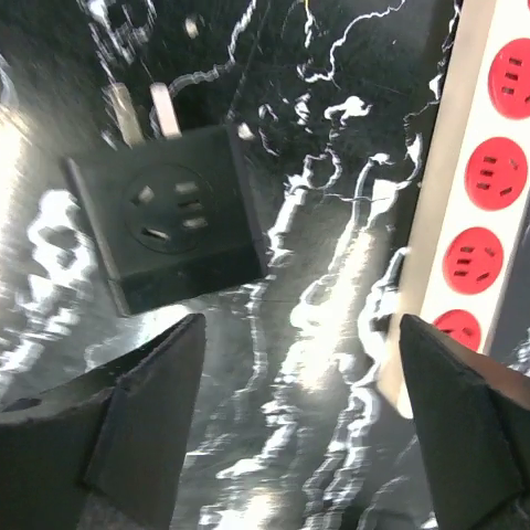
Which way, left or right, should the power strip be pushed, as seen from the camera, to bring it to the middle of the picture? -> left
If this picture were rotated 180 degrees, would the black cube plug end up to the right or left of the power strip? -> right
Would a person facing the camera need to reach to their left to get the black cube plug? -> no
In OpenGL-style texture coordinates with v = 0 at the bottom of the image, which has the greater v, the black cube plug or the power strip? -> the power strip
When handing tools across in bottom-to-top image order, which of the black cube plug or the power strip passes over last? -> the power strip
